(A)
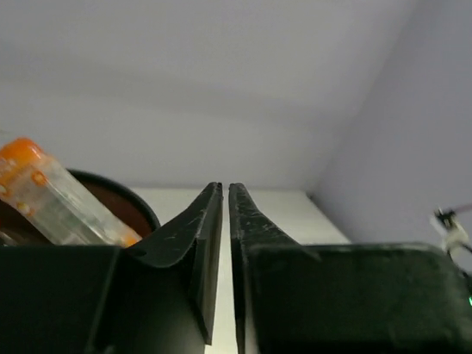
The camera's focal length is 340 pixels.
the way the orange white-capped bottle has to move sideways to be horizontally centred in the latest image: right.
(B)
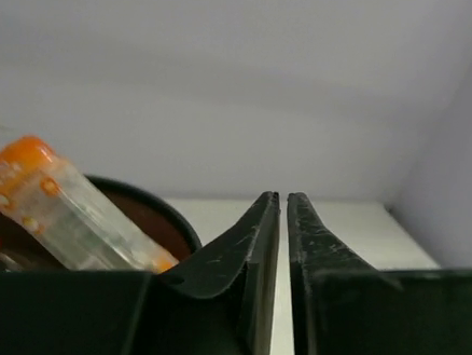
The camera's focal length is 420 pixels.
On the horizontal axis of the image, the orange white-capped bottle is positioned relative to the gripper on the left.
